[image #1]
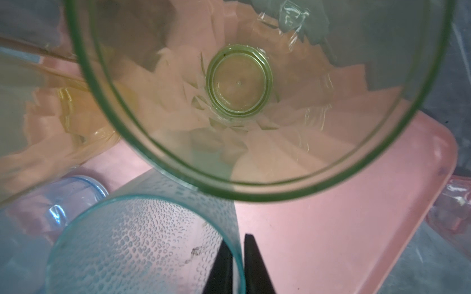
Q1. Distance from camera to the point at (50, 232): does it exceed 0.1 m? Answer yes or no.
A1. yes

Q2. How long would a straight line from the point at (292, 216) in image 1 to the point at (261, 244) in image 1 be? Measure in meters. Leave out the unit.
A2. 0.04

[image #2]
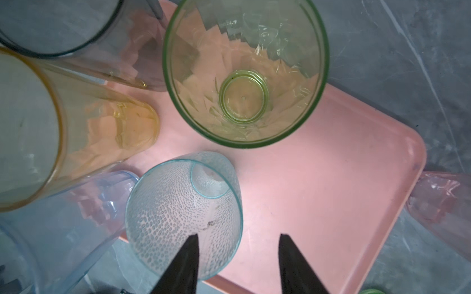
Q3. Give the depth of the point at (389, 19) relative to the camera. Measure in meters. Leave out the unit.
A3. 0.22

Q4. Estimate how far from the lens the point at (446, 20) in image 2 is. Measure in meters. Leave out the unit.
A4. 0.22

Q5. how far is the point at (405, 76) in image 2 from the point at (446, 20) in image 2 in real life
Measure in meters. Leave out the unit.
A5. 0.08

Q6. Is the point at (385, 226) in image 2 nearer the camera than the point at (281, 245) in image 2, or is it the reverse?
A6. point at (281, 245) in image 2

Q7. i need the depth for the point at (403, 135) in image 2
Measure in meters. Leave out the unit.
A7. 0.23

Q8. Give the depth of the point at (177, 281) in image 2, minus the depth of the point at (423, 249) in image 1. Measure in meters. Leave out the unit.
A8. -0.14

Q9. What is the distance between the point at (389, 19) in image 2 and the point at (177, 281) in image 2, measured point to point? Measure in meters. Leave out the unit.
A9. 0.32

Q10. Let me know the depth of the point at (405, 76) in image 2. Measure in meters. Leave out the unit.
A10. 0.23

